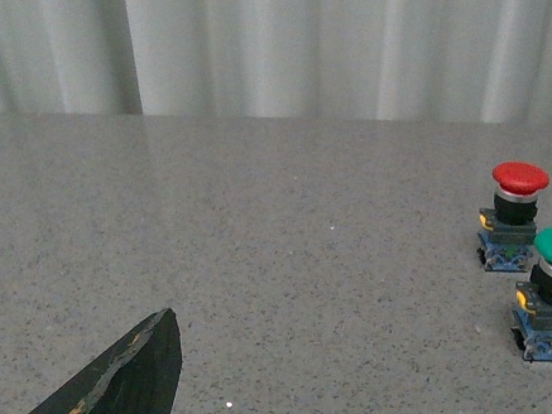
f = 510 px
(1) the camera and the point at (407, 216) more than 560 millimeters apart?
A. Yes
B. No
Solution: B. No
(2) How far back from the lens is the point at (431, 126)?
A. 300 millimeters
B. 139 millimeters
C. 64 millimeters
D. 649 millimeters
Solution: D. 649 millimeters
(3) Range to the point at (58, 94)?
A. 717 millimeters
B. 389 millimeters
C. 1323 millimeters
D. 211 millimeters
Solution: A. 717 millimeters
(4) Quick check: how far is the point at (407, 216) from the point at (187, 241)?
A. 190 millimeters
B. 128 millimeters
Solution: A. 190 millimeters
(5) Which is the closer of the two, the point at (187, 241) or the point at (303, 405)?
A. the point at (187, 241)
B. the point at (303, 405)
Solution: B. the point at (303, 405)
